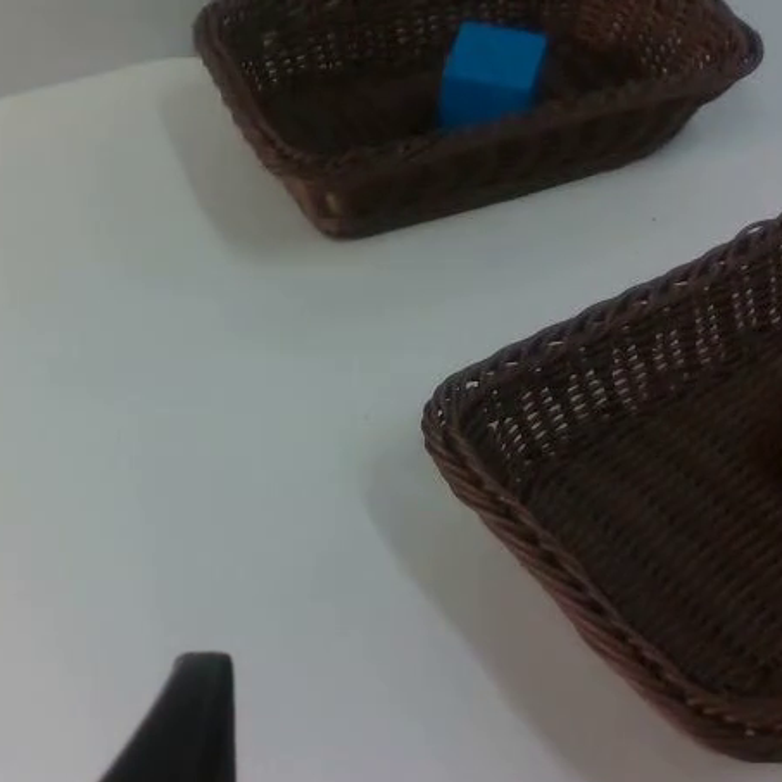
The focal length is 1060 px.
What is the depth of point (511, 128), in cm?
55.5
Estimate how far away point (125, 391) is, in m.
0.546
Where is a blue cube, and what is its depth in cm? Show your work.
Position in the image: (494, 75)
Edge pixels: (442, 74), (538, 90)
Size in pixels = sqrt((538 - 442)^2 + (90 - 74)^2) = 97 px
Actual size ≈ 5.3 cm
Distance = focal length * actual size / size in pixels = 1060 * 5.3 / 97 = 57.9 cm
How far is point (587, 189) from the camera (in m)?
0.627
